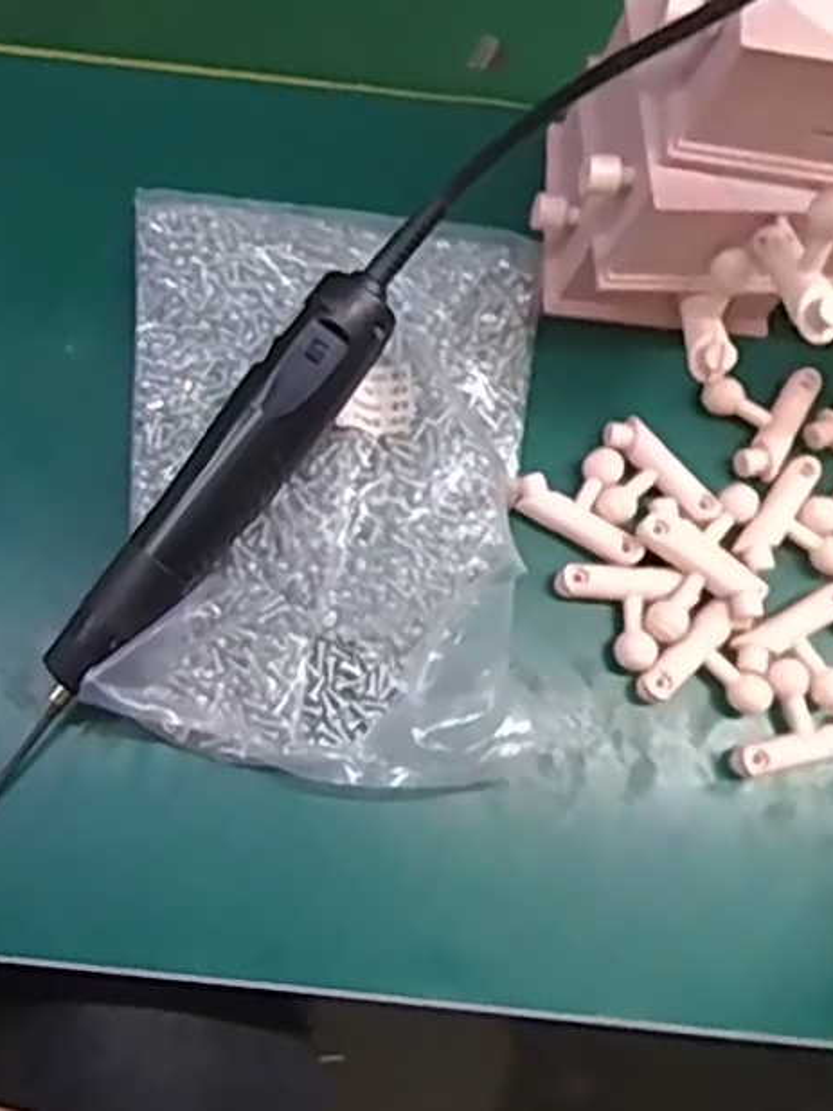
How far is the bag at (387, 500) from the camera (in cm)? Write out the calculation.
Endpoints: (308, 208), (308, 780)
True span ≈ 25.2 cm
Span in the image = 780 − 208 = 572 px
Focal length ≈ 1050 px
Distance from the camera = focal length × true span ÷ span in the image = 1050 × 25.2 ÷ 572 = 46.3 cm
